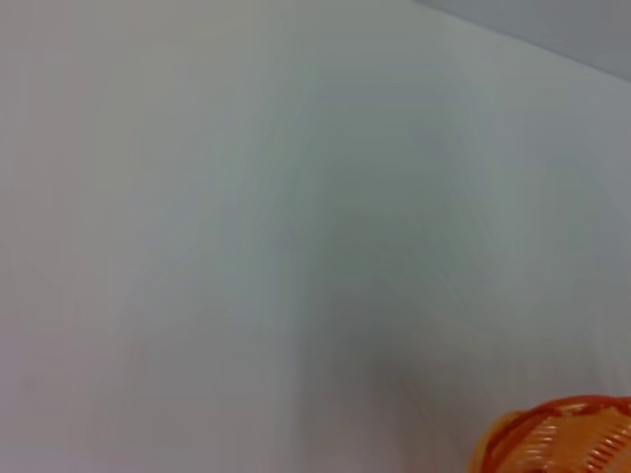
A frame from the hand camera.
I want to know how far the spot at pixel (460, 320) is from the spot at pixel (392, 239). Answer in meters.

0.053

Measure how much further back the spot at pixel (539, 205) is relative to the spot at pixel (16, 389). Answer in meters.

0.161

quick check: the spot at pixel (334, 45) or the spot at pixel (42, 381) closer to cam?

spot at pixel (42, 381)

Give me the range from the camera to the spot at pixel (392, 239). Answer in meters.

0.295

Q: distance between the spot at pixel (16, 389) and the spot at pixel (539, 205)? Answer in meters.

0.291

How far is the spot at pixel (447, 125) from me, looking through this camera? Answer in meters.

0.342

